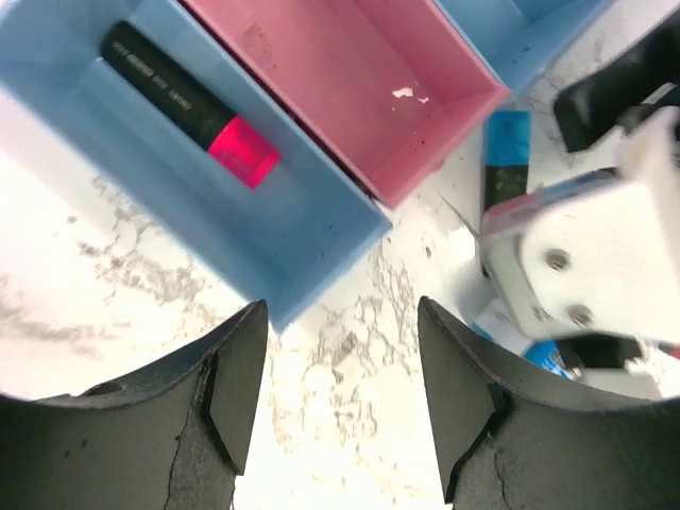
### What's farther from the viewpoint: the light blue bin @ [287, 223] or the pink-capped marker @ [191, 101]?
The light blue bin is more distant.

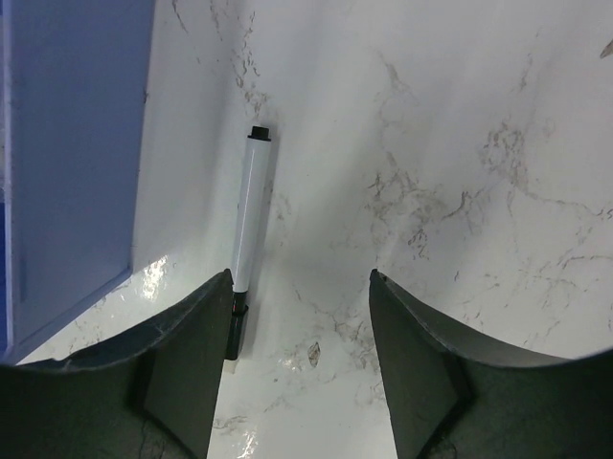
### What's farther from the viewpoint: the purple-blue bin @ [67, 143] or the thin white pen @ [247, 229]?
The thin white pen is more distant.

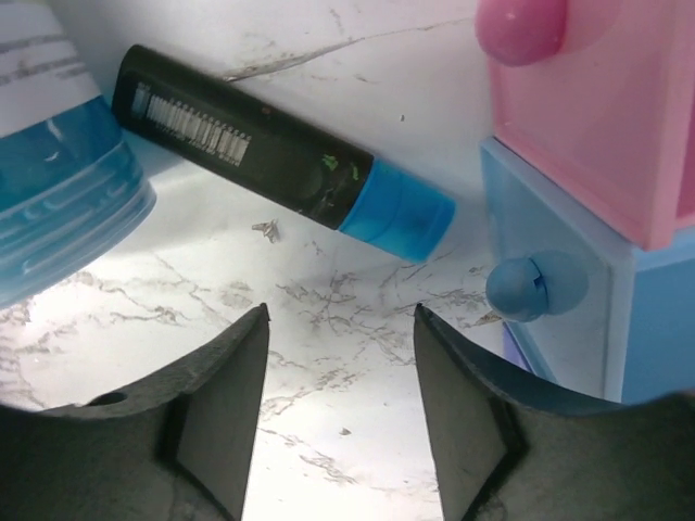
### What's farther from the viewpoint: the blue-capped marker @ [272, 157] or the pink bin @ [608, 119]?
The blue-capped marker is more distant.

